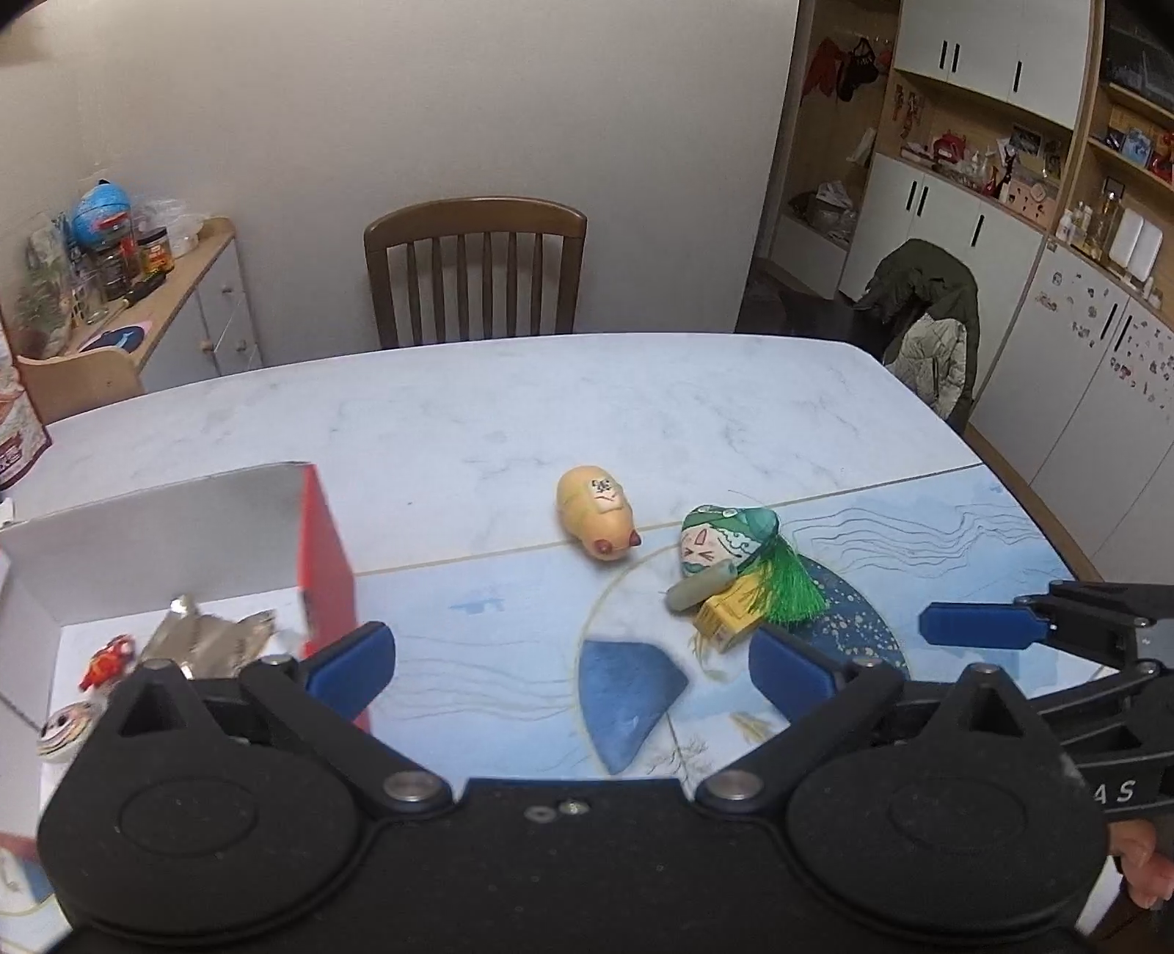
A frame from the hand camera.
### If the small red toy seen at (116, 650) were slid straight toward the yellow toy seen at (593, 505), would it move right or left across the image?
right

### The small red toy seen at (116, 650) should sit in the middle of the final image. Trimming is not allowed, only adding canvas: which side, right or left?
left

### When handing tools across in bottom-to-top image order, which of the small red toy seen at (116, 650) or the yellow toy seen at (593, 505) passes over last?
the yellow toy

